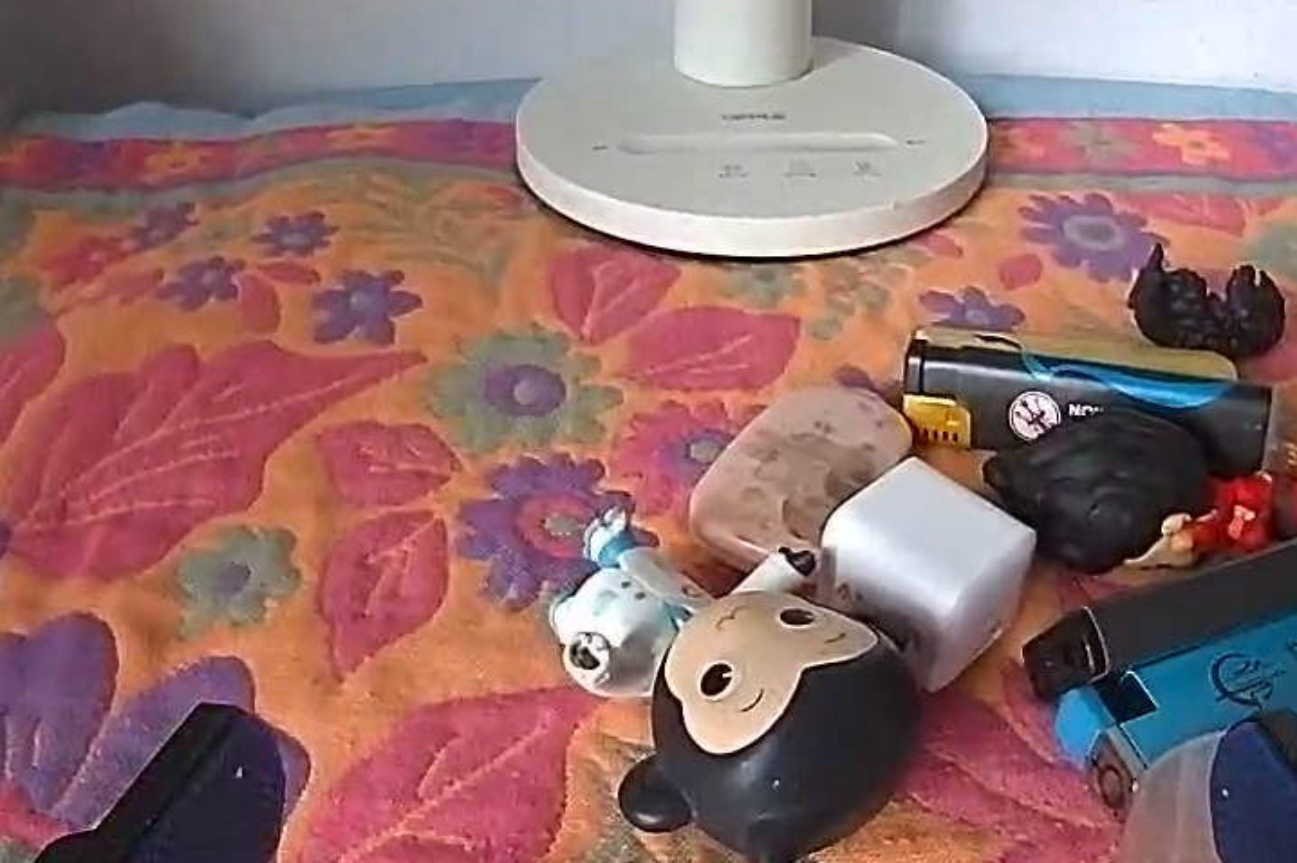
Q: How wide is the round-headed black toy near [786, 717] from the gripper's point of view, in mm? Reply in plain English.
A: About 38 mm.
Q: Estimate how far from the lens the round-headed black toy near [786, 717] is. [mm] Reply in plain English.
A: Around 146 mm.
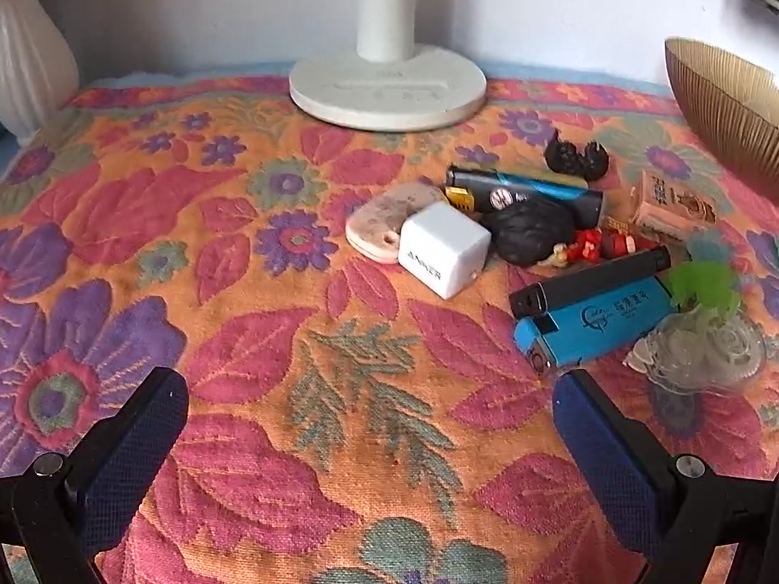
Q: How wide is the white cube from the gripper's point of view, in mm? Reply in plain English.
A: About 38 mm.
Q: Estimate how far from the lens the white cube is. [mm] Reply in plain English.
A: Around 169 mm.
